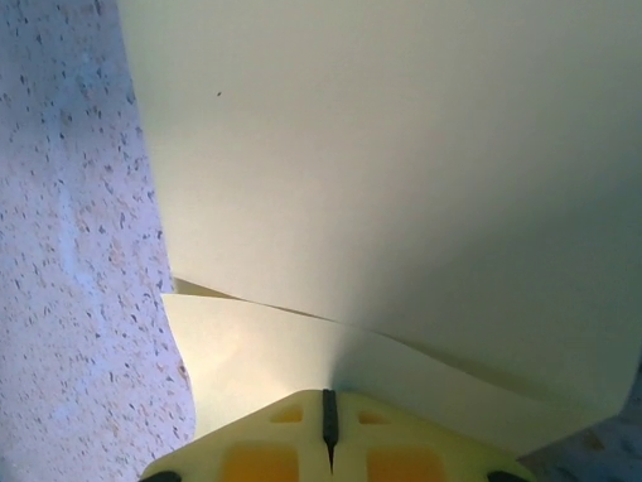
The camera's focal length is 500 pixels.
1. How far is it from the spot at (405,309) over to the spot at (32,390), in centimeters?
21.9 centimeters
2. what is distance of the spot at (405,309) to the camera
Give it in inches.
3.1 inches
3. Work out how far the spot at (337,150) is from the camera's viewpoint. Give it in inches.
3.1 inches
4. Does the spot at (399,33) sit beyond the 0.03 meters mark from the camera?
yes
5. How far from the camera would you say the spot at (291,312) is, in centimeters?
9.6 centimeters
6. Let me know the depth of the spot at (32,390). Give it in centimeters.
22.9 centimeters
